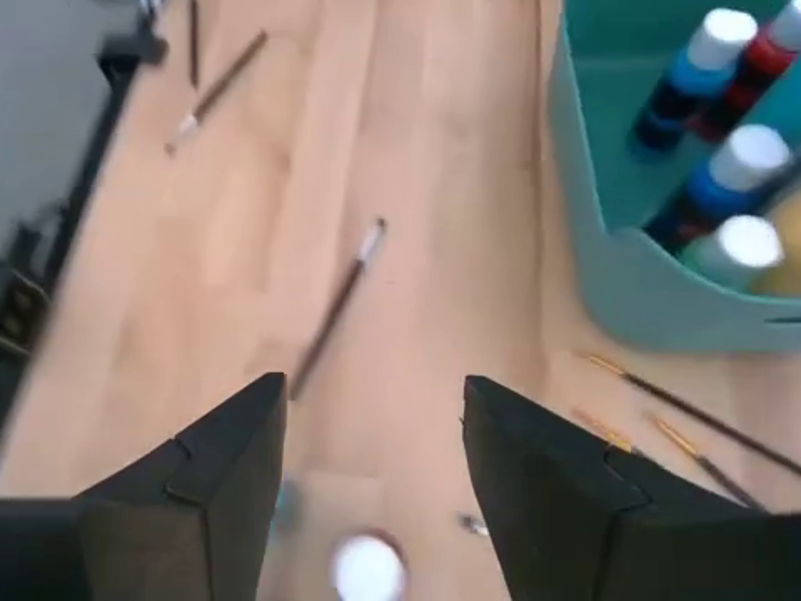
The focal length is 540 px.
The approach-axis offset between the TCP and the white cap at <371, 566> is 66 millimetres.
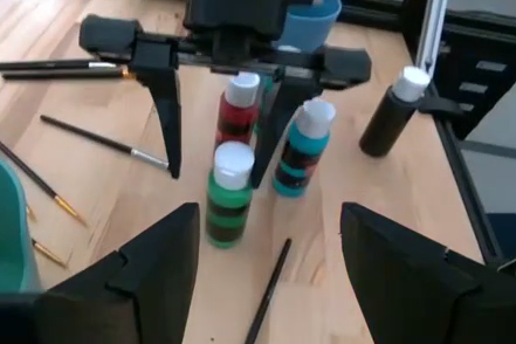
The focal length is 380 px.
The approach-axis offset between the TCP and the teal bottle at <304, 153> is 200 millimetres.
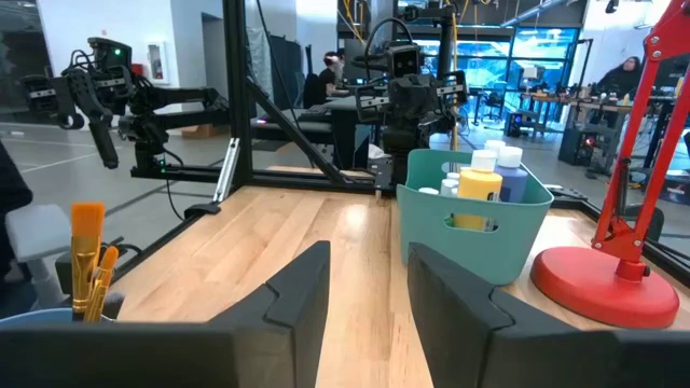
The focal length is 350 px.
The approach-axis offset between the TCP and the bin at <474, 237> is 268 millimetres.
